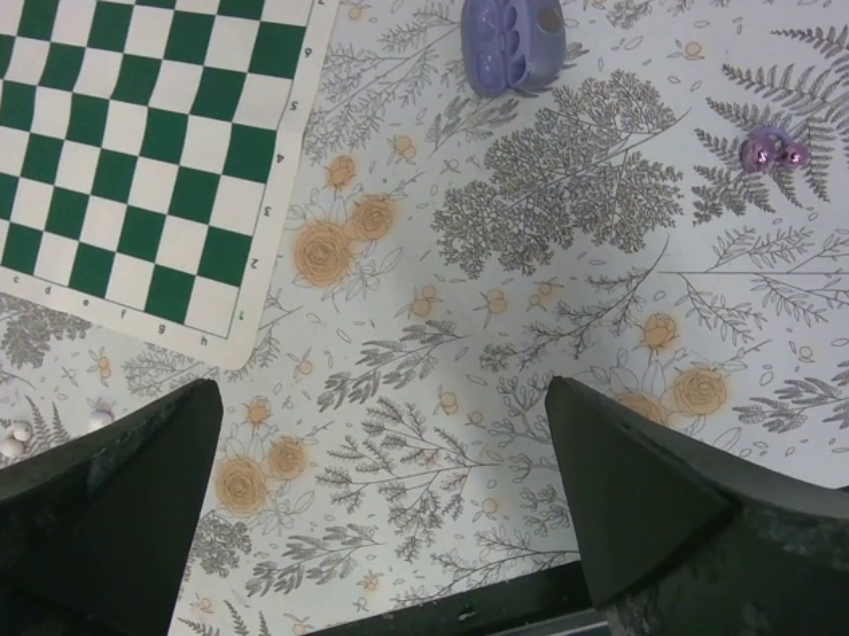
Query: Hand placement for shoving the purple earbud at [761, 153] away from the gripper: left or right side of it, from the camera's view?
Result: left
Query: Which way, right or left, should the robot turn its wrist to bring the green-white chessboard at [133, 94] to the middle of the picture?
Result: left
Query: Poking the green-white chessboard at [133, 94] so it moves away from the image's vertical centre line: left or right side?
Result: right
